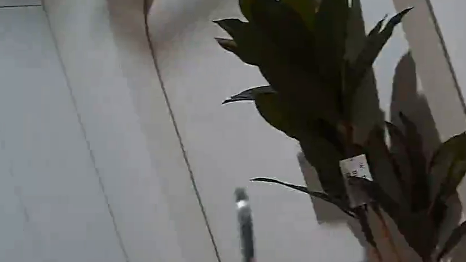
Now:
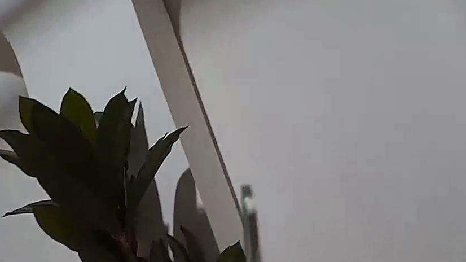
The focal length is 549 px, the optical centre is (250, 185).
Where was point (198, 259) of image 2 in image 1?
[416, 147]
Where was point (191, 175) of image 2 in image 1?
[411, 59]
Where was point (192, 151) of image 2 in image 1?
[412, 34]
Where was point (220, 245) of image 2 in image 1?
[442, 135]
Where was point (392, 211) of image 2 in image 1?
out of view
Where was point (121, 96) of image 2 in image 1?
out of view
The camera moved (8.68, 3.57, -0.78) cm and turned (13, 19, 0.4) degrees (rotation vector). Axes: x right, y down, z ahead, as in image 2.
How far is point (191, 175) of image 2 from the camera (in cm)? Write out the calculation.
Same point in image 1: (411, 59)
Lens distortion: small
Corrected for the turn = (411, 59) rotated by (-13, -19, -0.4) degrees = (222, 189)
Shift in x = 222 - 191 = 31 px
Pixels from centre = 222 - 250 = -28 px
Depth = (focal length × move right - pixels from centre × move ahead) / shift = (549 × 8.68 - (-28) × (-0.78)) / 31 = (4765.32 - 21.84) / 31 = 4743.48 / 31 = 153.0 cm
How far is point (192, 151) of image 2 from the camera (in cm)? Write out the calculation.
Same point in image 1: (412, 34)
Lens distortion: small
Corrected for the turn = (412, 34) rotated by (-13, -19, -0.4) degrees = (222, 166)
Shift in x = 222 - 192 = 30 px
Pixels from centre = 222 - 250 = -28 px
Depth = (focal length × move right - pixels from centre × move ahead) / shift = (549 × 8.68 - (-28) × (-0.78)) / 30 = (4765.32 - 21.84) / 30 = 4743.48 / 30 = 158.1 cm
